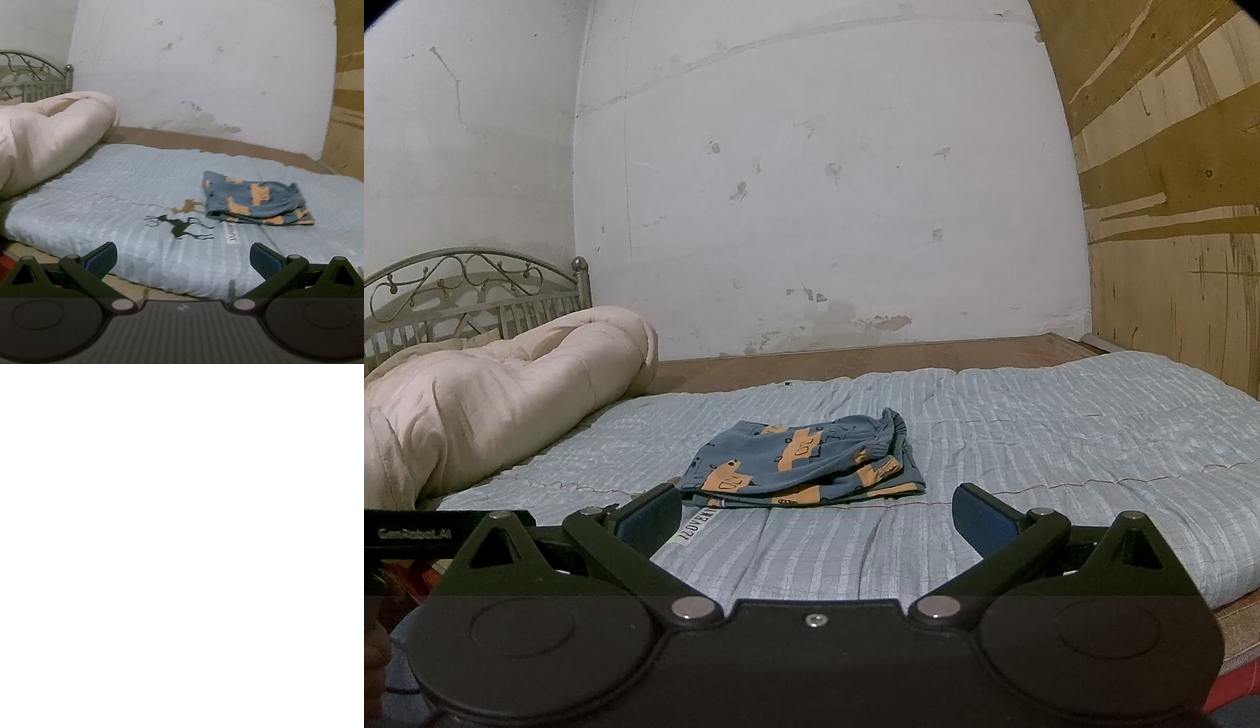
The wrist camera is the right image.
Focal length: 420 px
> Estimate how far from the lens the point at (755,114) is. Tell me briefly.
I'd estimate 149 centimeters.
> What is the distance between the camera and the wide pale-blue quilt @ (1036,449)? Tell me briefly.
Looks like 41 centimeters.
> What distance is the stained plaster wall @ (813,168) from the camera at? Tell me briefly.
That's 150 centimeters.
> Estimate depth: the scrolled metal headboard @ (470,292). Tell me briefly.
121 centimeters.
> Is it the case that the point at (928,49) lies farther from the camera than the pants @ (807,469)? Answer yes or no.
yes
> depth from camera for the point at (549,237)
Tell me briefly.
I'd estimate 162 centimeters.
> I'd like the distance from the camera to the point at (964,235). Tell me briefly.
That's 144 centimeters.
